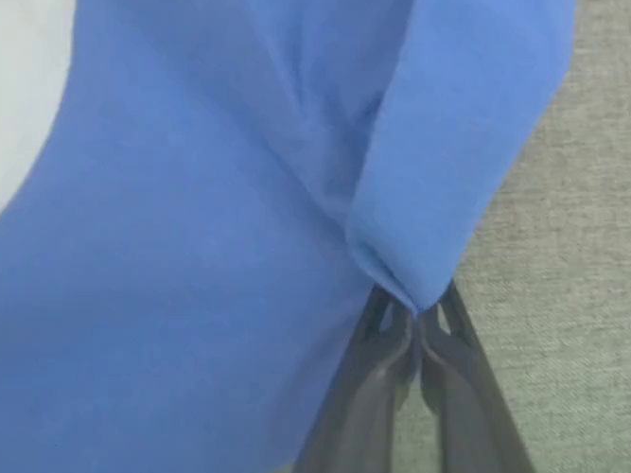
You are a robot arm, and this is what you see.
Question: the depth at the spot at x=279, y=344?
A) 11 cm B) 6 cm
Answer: A)

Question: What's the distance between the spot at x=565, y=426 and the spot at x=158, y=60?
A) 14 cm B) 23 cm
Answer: A)

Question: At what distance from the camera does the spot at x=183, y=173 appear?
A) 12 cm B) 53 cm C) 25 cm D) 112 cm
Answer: A)

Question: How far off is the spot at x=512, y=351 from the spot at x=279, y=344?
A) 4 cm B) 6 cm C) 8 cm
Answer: B)

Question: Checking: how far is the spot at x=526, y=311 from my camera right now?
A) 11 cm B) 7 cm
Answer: A)

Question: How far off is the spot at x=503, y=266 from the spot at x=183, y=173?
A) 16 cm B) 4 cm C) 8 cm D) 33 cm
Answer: C)

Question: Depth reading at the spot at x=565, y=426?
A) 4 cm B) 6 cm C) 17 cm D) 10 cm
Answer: D)

